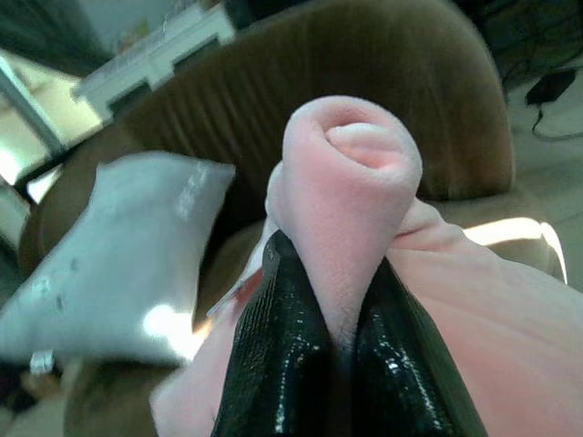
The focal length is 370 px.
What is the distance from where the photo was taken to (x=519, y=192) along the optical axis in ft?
1.657

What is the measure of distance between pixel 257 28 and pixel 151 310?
1.987 ft

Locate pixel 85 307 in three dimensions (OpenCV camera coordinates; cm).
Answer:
(-25.3, 11.2, 45.4)

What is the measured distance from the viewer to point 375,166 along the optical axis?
0.069 m

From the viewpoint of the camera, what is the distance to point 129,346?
1.463ft

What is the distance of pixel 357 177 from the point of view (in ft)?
0.209

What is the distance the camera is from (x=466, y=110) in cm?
45.4

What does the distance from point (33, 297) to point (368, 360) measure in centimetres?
53.8

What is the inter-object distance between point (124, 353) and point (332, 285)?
46.7 centimetres

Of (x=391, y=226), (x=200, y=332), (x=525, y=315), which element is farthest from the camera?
(x=200, y=332)

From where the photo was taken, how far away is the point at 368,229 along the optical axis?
0.064 metres

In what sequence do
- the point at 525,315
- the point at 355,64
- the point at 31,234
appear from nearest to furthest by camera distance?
the point at 525,315
the point at 355,64
the point at 31,234

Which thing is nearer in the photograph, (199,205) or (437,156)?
(437,156)

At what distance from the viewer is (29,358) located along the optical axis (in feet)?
1.520

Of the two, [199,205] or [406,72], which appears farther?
[199,205]

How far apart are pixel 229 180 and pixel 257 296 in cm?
69.8

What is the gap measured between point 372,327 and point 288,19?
0.782 meters

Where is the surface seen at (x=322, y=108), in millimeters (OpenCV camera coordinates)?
(6, -22, 76)

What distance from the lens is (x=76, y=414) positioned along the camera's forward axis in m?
0.512

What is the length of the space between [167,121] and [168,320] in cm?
49.7

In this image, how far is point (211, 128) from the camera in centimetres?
78.2

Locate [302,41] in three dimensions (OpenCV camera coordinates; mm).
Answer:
(21, -324, 686)

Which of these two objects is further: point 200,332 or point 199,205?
point 199,205
